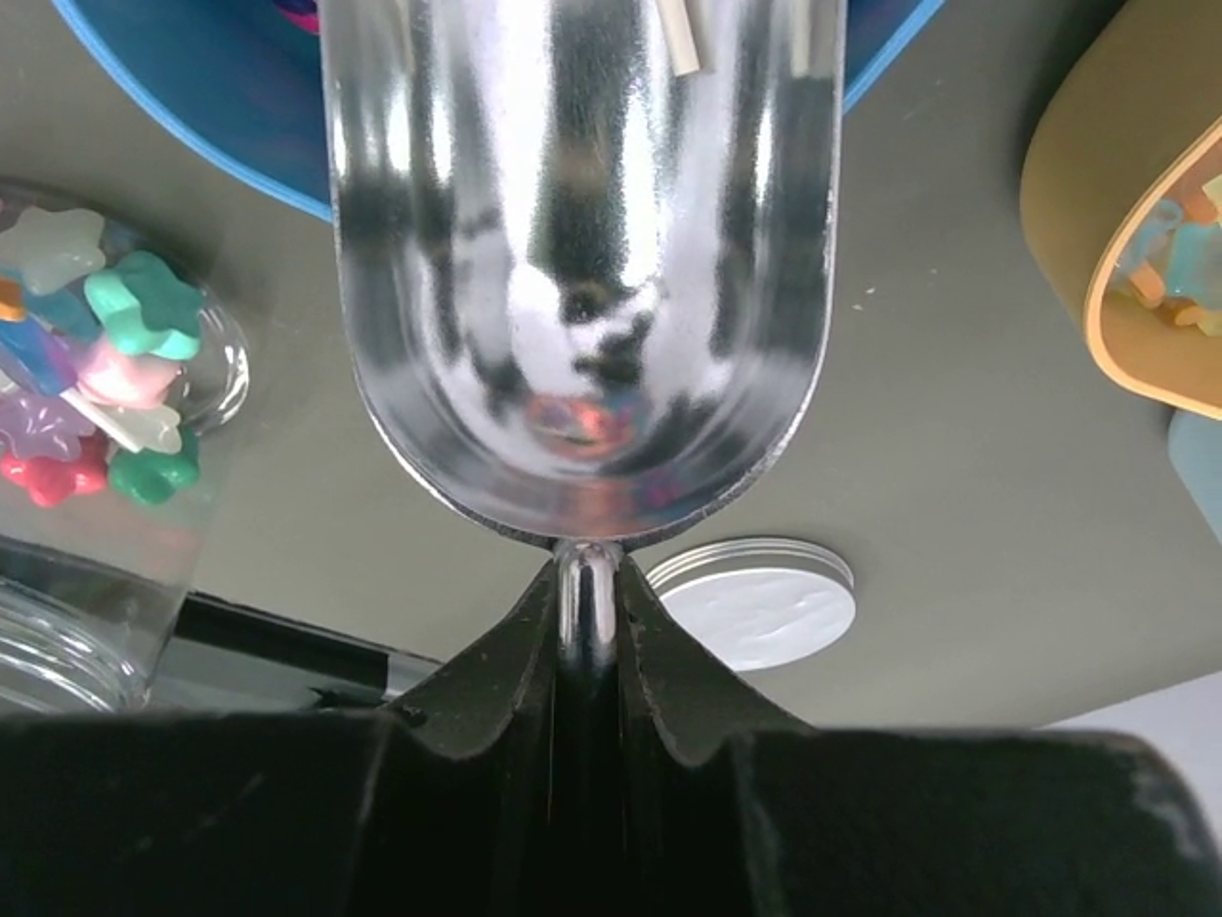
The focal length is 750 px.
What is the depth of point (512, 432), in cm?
10.3
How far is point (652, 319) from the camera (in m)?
0.101
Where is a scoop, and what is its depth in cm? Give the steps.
Location: (583, 190)
Edges: (344, 306), (829, 306)
Apparent span = 829 − 344 = 485 px
Actual span ≈ 6.4 cm
Depth = focal length × actual span / apparent span = 750 × 6.4 / 485 = 9.9 cm
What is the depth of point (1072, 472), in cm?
24.2
